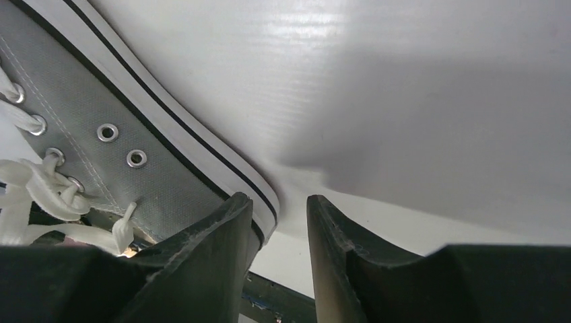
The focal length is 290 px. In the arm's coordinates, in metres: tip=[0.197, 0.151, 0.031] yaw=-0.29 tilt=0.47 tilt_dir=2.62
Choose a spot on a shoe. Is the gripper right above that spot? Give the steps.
Shoe: at (137, 169)
Spot straight below the gripper: (294, 171)
Error right in the image ≈ -0.070 m
Error up in the image ≈ 0.009 m
Image right, in the arm's axes = (cos(yaw), sin(yaw)) = (cos(-0.29), sin(-0.29)) = (0.958, -0.286)
Image up, in the arm's axes = (-sin(yaw), cos(yaw)) = (0.286, 0.958)
Move = error right · image right + error up · image up = -0.070 · (0.958, -0.286) + 0.009 · (0.286, 0.958) = (-0.064, 0.029) m
Goal = tip + move = (0.197, 0.151) + (-0.064, 0.029) = (0.133, 0.180) m
Distance to move = √((-0.064)² + 0.029²) = 0.070 m
Lined up (within 0.02 m)? 0.070 ≥ 0.02, so no
